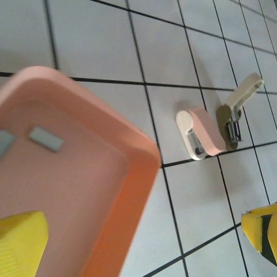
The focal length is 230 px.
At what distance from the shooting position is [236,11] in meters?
0.453

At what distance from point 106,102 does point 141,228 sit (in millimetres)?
133

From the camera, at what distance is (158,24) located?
314 mm

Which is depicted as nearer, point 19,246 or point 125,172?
point 19,246

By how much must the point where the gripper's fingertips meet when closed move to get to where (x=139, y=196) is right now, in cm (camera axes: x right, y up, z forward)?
(-0.7, -1.5, 10.4)

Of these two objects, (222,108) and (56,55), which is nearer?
(56,55)

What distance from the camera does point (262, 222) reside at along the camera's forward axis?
198 mm

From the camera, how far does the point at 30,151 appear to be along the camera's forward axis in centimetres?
18.9

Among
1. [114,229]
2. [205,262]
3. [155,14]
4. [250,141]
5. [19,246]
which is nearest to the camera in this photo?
[19,246]

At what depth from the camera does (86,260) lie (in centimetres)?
19.2

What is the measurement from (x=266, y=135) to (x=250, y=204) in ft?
0.469

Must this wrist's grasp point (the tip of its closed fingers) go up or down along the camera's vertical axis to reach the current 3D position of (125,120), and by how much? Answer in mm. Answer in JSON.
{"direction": "up", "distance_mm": 50}

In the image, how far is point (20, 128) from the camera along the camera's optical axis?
190 millimetres

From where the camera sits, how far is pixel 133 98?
260mm

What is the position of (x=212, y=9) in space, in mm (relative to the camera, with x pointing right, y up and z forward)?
(134, 234, 403)

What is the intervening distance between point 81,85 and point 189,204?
0.586 ft

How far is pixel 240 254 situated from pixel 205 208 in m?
0.087

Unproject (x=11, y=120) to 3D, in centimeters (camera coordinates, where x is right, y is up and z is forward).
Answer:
(-10.1, 1.5, 18.9)

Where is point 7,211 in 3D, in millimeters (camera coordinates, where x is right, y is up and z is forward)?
(-96, -53, 172)

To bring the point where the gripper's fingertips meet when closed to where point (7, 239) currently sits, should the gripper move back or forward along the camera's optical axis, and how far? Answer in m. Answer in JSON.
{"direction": "back", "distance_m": 0.020}

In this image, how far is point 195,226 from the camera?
10.38 inches

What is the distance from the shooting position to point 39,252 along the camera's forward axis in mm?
92

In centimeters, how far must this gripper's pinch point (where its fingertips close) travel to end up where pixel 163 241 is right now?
16.2

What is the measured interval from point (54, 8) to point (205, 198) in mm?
270

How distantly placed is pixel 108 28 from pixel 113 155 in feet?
0.487

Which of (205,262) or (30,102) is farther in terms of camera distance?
(205,262)

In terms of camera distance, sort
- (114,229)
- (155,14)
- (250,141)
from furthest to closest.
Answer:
1. (250,141)
2. (155,14)
3. (114,229)
